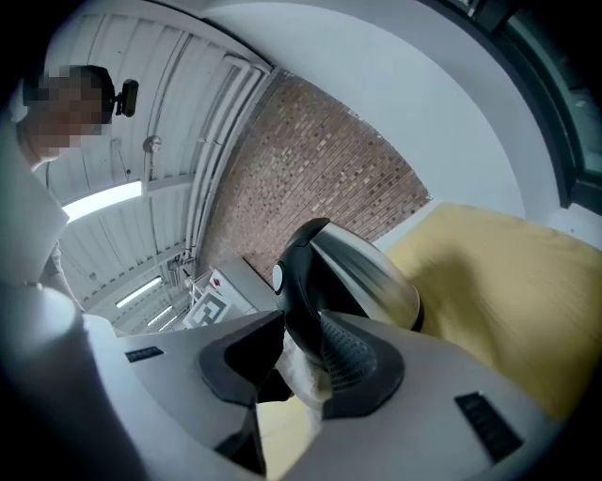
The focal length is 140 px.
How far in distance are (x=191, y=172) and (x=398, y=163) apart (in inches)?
112.92

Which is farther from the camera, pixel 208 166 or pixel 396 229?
pixel 208 166

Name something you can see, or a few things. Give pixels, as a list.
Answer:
- cloth (304, 377)
- handle (304, 290)

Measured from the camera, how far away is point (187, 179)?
178.0 cm

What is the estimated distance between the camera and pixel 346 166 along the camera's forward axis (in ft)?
4.337

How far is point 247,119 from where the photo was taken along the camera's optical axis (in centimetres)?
147.5

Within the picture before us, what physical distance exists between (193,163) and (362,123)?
241.1 cm

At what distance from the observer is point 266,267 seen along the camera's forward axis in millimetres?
2452

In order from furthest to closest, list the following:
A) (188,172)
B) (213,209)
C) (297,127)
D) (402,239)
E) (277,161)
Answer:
1. (213,209)
2. (188,172)
3. (277,161)
4. (297,127)
5. (402,239)

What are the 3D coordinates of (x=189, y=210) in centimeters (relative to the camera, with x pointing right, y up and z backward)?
(-190.3, 53.4, -201.5)

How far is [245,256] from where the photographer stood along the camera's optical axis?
258.1 centimetres

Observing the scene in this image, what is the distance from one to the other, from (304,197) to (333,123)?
0.871m

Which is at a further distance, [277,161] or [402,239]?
[277,161]

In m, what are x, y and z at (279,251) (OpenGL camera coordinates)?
(-0.342, -0.137, -2.159)

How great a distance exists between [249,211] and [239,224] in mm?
370

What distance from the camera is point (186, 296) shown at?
16.426 ft

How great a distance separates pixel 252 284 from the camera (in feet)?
7.819

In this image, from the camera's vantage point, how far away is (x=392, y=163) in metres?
1.132
